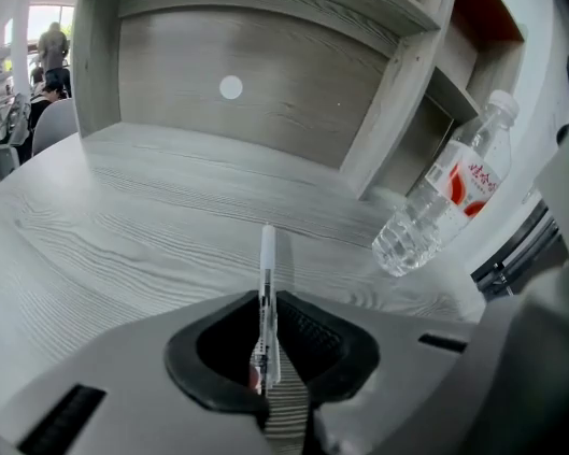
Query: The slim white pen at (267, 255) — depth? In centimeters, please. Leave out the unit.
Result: 14.4
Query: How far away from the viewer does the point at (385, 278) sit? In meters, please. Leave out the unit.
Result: 0.181
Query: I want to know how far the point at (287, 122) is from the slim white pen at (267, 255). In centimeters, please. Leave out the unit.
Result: 31.4
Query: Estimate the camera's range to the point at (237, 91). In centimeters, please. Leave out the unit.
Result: 26.6
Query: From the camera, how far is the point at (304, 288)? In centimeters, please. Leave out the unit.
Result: 14.0
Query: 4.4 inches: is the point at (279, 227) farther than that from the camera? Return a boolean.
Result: True
